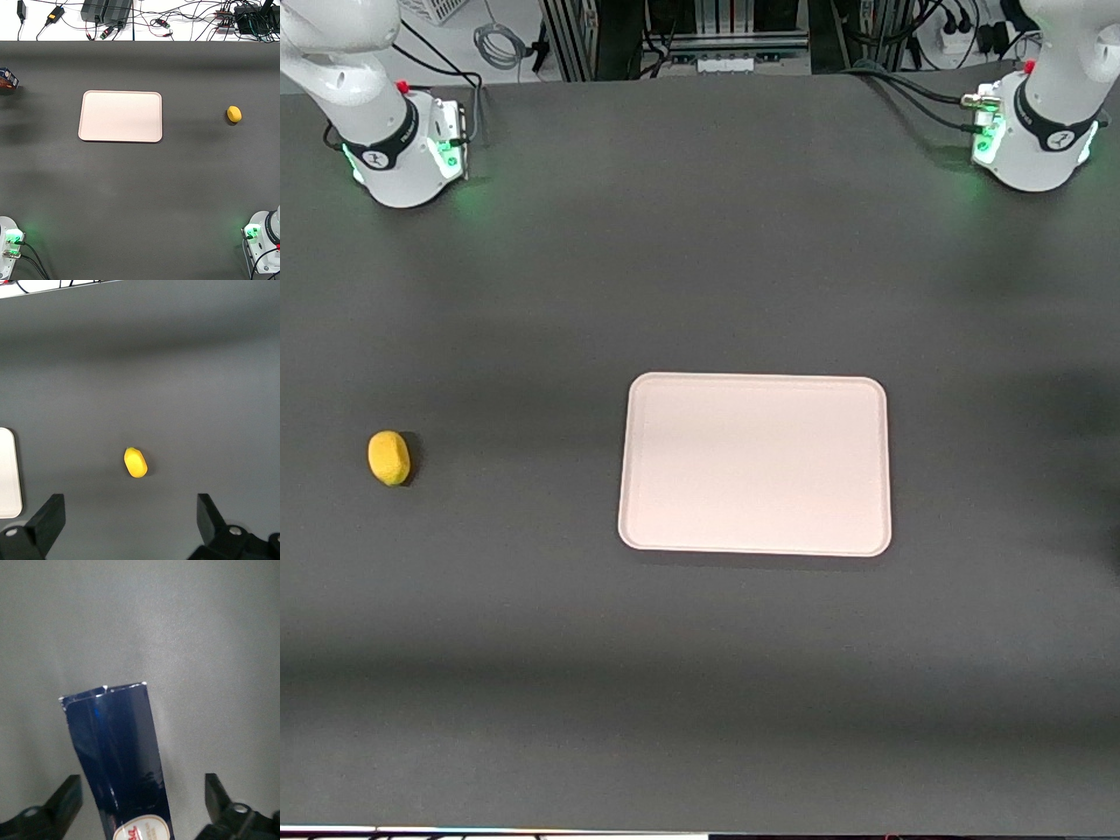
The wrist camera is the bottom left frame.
Q1. Find the depth of the cookie box @ x=118, y=753. I need it in mm. Digits only.
A1. 136

Q2. Looking at this photo, what's the depth of pixel x=148, y=740? I need it in mm. Digits only.
A2. 149

Q3. I need to know which of pixel x=118, y=750 and pixel x=271, y=753 is farther from the camera.
A3. pixel x=271, y=753

